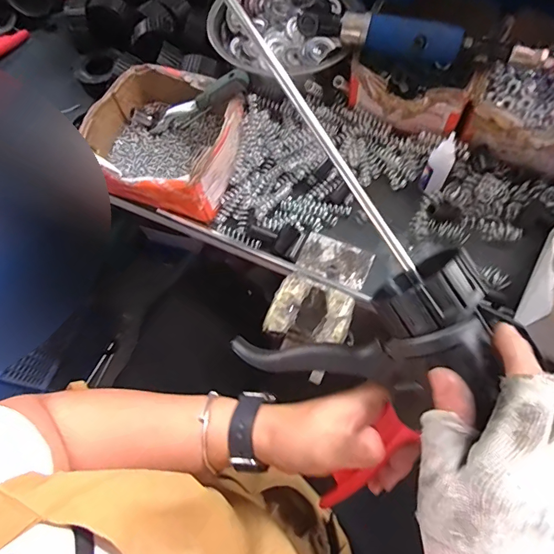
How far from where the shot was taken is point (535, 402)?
20.3 centimetres

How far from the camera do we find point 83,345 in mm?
938

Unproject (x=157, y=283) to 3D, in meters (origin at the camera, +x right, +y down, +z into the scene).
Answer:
(-0.307, 0.015, 1.071)

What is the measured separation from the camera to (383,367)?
0.942 ft

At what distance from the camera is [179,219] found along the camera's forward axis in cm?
48.7

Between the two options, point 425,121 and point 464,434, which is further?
point 425,121

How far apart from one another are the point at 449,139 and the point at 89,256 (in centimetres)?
75.2

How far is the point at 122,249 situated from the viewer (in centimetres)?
95.8

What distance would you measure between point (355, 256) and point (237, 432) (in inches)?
8.85

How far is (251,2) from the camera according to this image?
542 mm

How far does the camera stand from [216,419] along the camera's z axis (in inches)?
13.19

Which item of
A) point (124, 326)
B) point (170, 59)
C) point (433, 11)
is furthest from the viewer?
point (124, 326)

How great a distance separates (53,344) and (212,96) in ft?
2.102

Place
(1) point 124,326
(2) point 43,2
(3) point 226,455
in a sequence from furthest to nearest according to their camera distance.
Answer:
(1) point 124,326 > (2) point 43,2 > (3) point 226,455

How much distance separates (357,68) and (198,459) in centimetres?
43.1

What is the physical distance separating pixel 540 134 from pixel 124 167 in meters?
0.453

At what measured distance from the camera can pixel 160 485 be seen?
0.307 m

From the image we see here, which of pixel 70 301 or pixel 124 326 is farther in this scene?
pixel 124 326

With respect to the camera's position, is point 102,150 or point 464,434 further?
point 102,150

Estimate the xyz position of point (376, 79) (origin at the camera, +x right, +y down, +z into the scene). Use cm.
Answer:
(11.1, -22.0, 46.6)

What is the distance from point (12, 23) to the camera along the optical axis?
0.617m

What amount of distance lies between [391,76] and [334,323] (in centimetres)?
31.7

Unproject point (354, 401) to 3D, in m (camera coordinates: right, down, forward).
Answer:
(0.055, 0.088, 0.297)
